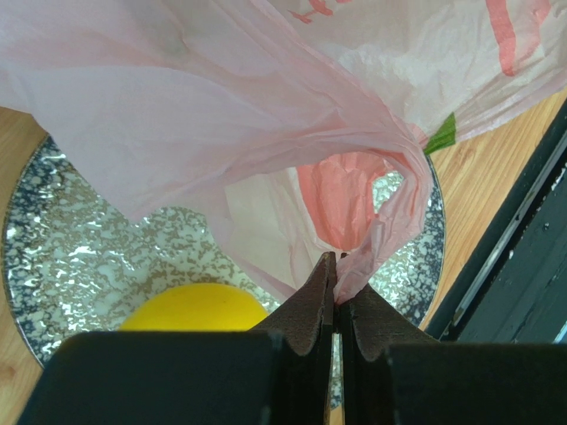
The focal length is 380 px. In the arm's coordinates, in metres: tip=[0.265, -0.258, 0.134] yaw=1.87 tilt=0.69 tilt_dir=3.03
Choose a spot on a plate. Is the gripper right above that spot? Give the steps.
Plate: pixel (91, 261)
Spot straight below the gripper: (282, 200)
Gap right in the picture ≈ -0.115 m
Gap up in the picture ≈ -0.028 m
Picture right, in the arm's axes = (cos(yaw), sin(yaw)) = (cos(1.87), sin(1.87)) = (-0.295, 0.956)
Picture up, in the arm's axes = (-sin(yaw), cos(yaw)) = (-0.956, -0.295)
Move = gap right × picture right + gap up × picture up = -0.115 × (-0.295, 0.956) + (-0.028) × (-0.956, -0.295) = (0.061, -0.102) m
New position = tip + move = (0.265, -0.258) + (0.061, -0.102) = (0.326, -0.360) m
Distance to move = √(0.061² + (-0.102)²) = 0.119 m
Lined up (within 0.02 m)? 0.119 ≥ 0.02, so no
